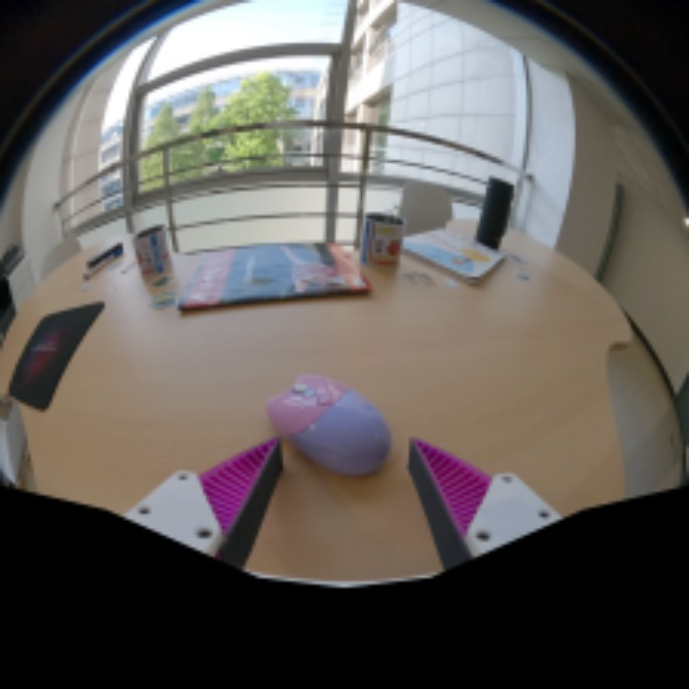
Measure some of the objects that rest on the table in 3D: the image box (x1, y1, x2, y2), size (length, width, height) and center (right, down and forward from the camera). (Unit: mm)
- purple computer mouse: [268, 375, 391, 477]; [91, 58, 37]; [-10, 64, 195] mm

